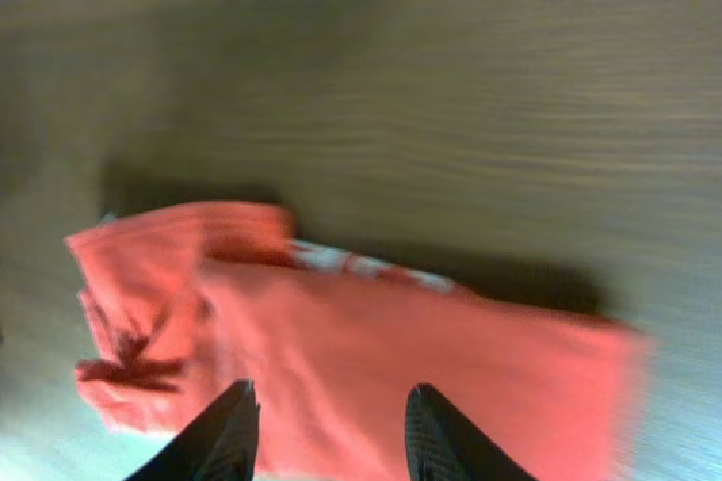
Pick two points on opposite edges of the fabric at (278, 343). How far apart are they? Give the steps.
Real span ≈ 35.5 cm
Opposite edges: (87, 283), (622, 451)
Apparent span = √((622 - 87)² + (451 - 283)²) = 561 px
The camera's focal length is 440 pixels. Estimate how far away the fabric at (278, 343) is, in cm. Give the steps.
Distance = focal length × real span / apparent span = 440 × 35.5 / 561 = 27.8 cm
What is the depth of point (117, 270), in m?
0.316
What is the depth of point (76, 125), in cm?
38.2
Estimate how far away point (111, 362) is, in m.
0.369
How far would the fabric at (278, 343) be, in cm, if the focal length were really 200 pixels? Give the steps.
Distance = focal length × real span / apparent span = 200 × 35.5 / 561 = 12.7 cm
